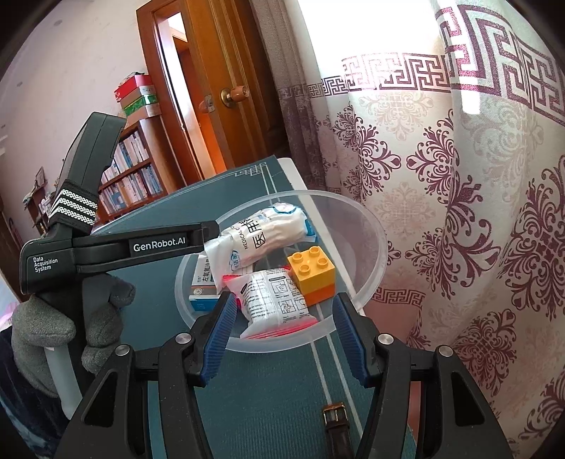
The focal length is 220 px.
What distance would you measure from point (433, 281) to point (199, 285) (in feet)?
0.706

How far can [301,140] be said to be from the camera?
2.735ft

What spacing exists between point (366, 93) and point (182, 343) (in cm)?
29.7

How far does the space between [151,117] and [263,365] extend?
1.504 metres

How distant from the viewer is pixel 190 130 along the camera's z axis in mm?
1280

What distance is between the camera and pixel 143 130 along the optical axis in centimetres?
99.1

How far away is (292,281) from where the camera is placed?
181mm

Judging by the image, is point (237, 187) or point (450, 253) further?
point (237, 187)

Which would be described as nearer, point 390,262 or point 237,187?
point 390,262

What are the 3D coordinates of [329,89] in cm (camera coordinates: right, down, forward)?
(11.3, -36.6, 43.3)

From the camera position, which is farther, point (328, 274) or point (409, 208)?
point (409, 208)

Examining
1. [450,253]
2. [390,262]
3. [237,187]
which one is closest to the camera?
[450,253]

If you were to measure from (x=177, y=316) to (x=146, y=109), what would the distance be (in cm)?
136.8

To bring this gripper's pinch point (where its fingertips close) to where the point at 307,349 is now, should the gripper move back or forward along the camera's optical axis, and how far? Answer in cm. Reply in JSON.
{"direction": "forward", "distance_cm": 3.2}

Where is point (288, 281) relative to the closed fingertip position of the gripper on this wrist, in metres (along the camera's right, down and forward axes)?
(0.003, -0.001, 0.050)

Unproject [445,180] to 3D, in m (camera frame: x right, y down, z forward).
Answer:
(0.216, -0.078, 0.223)

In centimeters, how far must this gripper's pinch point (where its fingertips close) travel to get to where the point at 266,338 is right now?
3.8

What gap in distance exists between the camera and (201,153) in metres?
1.437

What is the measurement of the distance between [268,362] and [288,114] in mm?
880

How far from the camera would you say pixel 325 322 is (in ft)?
0.454

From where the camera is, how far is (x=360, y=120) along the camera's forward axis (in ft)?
0.804

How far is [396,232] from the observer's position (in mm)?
307

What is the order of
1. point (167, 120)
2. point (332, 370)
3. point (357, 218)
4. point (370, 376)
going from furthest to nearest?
point (167, 120) → point (357, 218) → point (332, 370) → point (370, 376)

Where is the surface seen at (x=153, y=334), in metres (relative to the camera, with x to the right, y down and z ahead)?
(-0.152, 0.111, 0.203)

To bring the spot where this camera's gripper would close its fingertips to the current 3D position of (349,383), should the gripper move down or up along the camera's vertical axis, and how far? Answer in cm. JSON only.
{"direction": "down", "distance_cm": 7.0}

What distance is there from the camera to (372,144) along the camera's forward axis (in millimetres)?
252

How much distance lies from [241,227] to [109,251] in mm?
129
